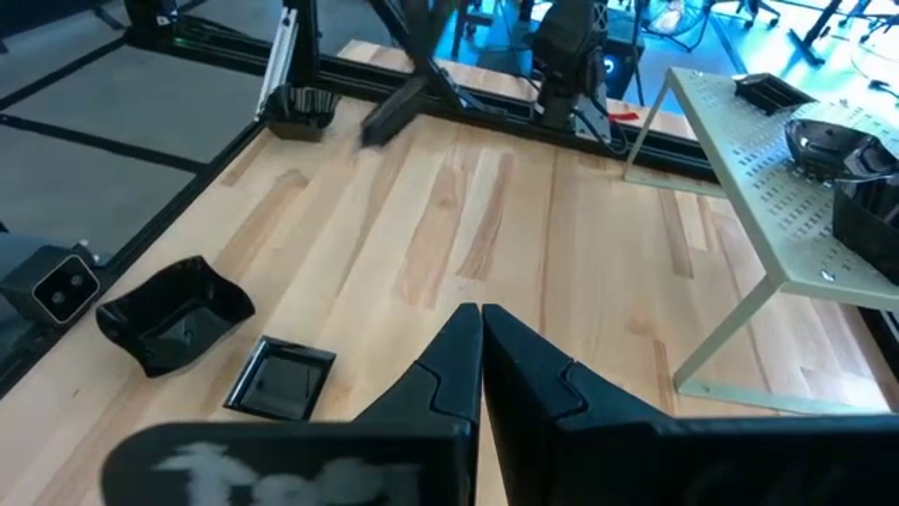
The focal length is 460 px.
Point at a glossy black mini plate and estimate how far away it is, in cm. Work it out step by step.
Location: (278, 385)
Endpoints: (241, 370), (320, 391)
Size in the image = sqrt((320 - 241)**2 + (391 - 370)**2) = 82 px
Actual size ~ 6.1 cm
Distance = focal length * actual size / size in the image = 460 * 6.1 / 82 = 34.2 cm
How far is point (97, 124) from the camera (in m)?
1.877
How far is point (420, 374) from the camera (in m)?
0.070
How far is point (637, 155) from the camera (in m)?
0.631
